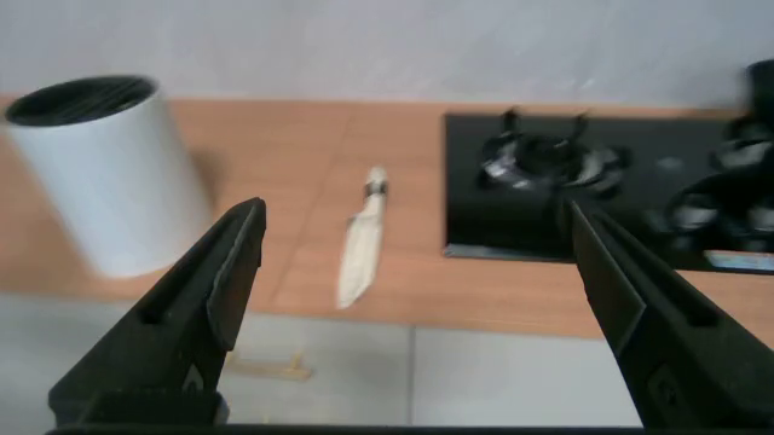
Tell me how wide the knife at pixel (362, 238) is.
about 4.4 cm

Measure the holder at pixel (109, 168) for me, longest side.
about 23.1 cm

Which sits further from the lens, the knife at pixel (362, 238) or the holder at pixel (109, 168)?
the knife

